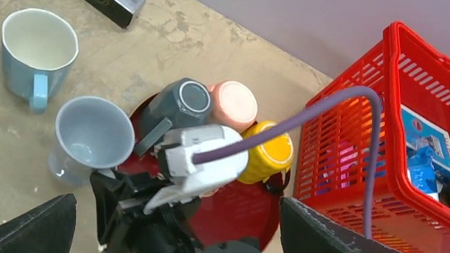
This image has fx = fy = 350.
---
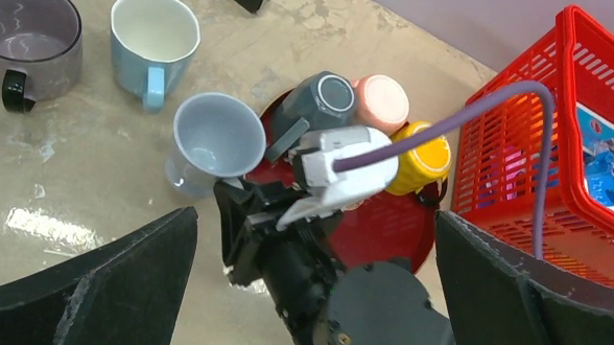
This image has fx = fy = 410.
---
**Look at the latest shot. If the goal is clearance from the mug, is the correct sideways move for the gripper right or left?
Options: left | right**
right

